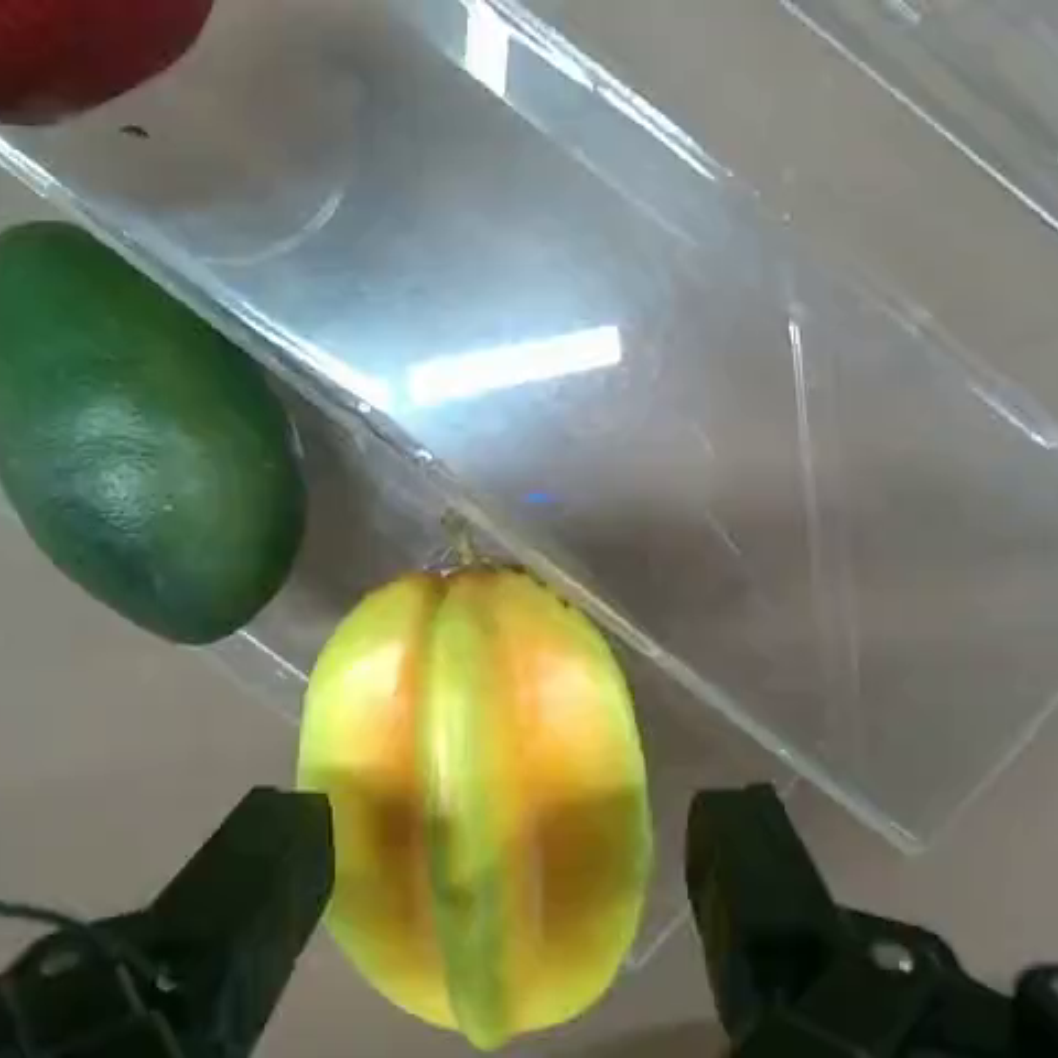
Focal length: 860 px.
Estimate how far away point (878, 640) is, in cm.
24.8
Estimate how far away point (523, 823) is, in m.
0.162
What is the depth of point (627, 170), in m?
0.234
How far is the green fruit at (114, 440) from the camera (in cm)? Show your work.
Real size ≈ 5.5 cm
Opposite edges: (36, 540), (206, 323)
Size in the image = √((206 - 36)² + (540 - 323)²) = 276 px
Depth = focal length × real size / size in the image = 860 × 5.5 / 276 = 17.1 cm
